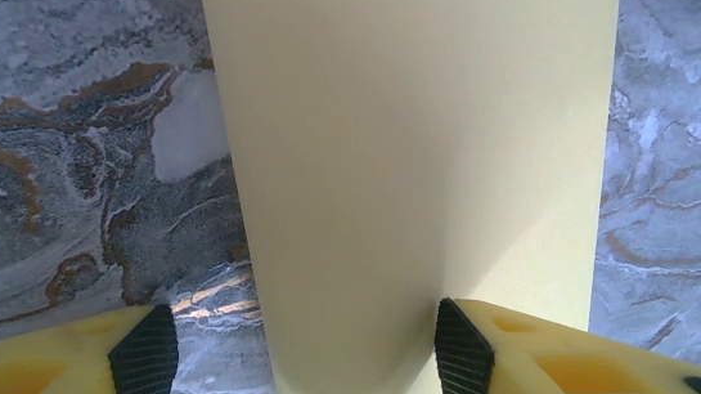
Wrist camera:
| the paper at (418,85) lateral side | right |
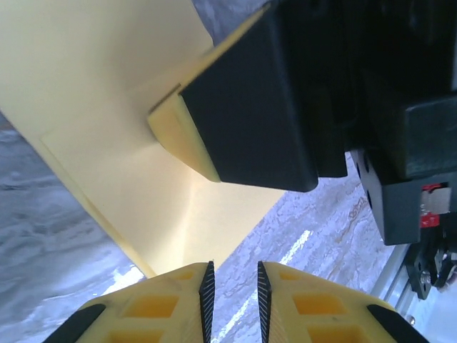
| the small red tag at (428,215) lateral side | right |
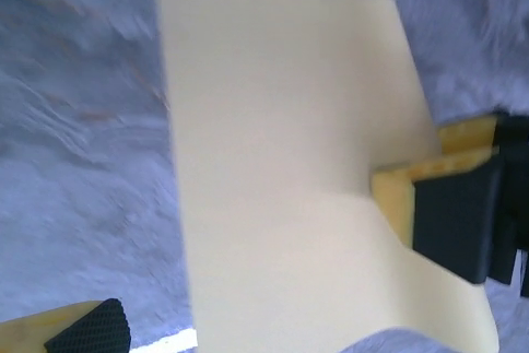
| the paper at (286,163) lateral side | left |
